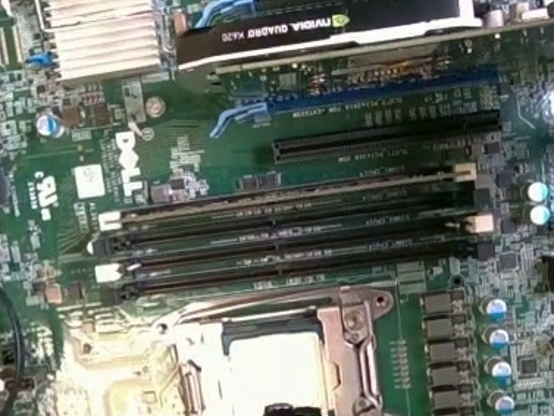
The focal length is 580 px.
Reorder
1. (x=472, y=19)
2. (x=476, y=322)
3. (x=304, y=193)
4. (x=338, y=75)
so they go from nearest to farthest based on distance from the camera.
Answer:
1. (x=472, y=19)
2. (x=338, y=75)
3. (x=304, y=193)
4. (x=476, y=322)

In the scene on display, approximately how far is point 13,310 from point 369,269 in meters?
0.148

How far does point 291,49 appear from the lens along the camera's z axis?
6.75 inches

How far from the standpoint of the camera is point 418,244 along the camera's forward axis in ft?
0.791

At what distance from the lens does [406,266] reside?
9.61 inches

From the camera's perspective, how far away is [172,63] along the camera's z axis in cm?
24.1

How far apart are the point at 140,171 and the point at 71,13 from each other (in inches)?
2.63

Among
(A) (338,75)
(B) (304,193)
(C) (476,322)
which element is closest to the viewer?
(A) (338,75)

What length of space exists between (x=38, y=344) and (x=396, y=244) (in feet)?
0.527

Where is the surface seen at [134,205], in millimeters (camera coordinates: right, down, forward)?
(-61, -1, 244)

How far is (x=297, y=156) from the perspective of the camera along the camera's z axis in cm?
23.6

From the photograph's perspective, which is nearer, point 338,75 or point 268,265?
point 338,75

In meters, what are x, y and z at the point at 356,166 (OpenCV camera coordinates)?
(0.032, -0.016, 0.242)

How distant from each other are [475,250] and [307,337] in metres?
0.074

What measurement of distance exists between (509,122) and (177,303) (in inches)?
6.15

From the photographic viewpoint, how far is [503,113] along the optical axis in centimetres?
24.2

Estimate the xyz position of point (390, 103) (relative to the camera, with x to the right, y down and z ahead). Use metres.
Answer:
(0.046, -0.042, 0.242)

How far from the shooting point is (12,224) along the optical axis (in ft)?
0.799

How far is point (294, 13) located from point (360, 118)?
7.8 centimetres

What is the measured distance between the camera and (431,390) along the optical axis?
0.799 feet

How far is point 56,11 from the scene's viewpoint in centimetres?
23.1

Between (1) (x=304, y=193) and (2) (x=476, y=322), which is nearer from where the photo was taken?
(1) (x=304, y=193)
